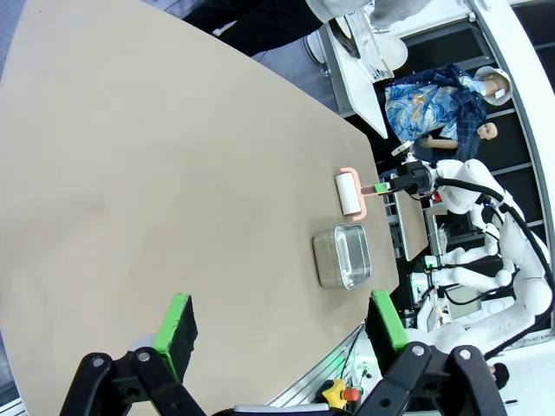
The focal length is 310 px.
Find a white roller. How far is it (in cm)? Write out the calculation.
Position in the image: (343, 181)
Opposite edges: (343, 173), (352, 213)
Apparent size = √((352 - 343)² + (213 - 173)²) = 41 px
Physical size ≈ 10.1 cm
Depth = focal length × physical size / apparent size = 310 × 10.1 / 41 = 76.4 cm
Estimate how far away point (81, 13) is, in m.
0.269
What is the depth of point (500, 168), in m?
3.880
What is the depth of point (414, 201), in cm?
242.4
